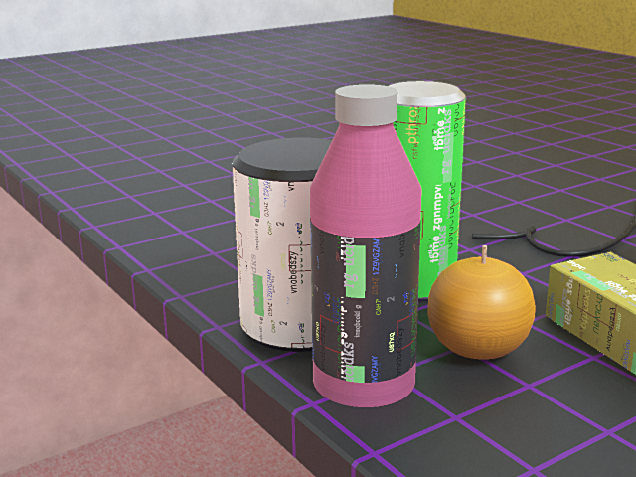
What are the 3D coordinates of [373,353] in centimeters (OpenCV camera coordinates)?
(2.8, 5.8, 44.0)

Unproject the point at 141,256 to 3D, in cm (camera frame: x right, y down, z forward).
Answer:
(-12.9, 1.3, 64.0)

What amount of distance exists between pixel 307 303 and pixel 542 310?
6.29 inches

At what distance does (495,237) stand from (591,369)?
7.51 inches

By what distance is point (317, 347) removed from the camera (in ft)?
1.498

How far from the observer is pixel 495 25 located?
1575 millimetres

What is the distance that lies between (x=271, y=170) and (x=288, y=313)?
8.3 cm

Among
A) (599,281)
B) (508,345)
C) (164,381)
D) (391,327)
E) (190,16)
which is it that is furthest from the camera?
(164,381)

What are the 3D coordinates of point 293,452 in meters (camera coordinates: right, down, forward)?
(-0.013, 0.113, 0.459)

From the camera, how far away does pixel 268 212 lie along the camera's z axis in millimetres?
474

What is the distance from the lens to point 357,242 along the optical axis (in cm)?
41.8

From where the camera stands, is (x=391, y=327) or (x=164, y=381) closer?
(x=391, y=327)

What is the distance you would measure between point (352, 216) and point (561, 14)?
3.806ft

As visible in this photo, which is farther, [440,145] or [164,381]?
[164,381]

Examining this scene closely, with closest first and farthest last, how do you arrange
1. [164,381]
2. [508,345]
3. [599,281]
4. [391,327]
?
[391,327]
[508,345]
[599,281]
[164,381]

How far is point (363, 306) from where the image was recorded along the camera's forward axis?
0.430 m

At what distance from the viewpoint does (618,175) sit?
2.634ft

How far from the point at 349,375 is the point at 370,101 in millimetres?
140

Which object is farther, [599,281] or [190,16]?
[190,16]

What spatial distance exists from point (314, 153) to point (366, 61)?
0.874 meters

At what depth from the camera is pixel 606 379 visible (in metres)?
0.475

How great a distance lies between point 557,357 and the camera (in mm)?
498

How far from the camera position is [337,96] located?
0.414 m
